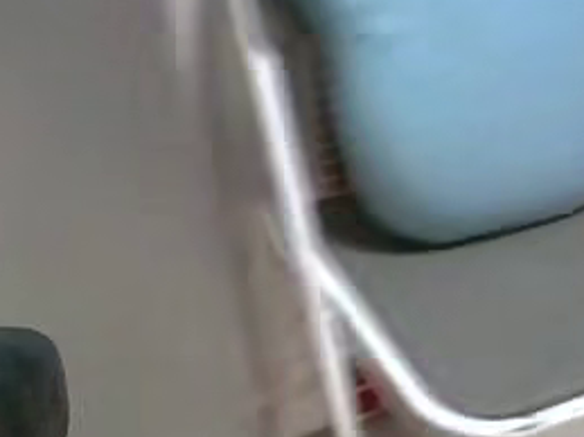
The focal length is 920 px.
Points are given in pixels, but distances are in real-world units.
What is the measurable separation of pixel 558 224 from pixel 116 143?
582 millimetres

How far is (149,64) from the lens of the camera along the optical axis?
389 millimetres

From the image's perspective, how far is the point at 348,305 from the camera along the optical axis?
2.647 ft

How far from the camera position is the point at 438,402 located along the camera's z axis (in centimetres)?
68.8

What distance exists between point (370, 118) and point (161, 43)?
43.3cm

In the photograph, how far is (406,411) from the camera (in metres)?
0.70

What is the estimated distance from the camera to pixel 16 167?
375 mm

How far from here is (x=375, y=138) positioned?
31.78 inches

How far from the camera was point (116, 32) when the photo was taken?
37.5 cm

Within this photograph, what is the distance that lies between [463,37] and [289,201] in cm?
20.5

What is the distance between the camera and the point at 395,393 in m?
0.72

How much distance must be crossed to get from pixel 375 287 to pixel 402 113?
152 millimetres

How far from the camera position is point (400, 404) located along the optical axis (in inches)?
28.15

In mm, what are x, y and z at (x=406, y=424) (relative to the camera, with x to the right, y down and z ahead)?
(90, 161, 707)

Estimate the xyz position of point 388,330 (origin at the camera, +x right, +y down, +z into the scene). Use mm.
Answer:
(81, 94, 767)

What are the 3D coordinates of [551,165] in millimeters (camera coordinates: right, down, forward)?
(237, -47, 852)
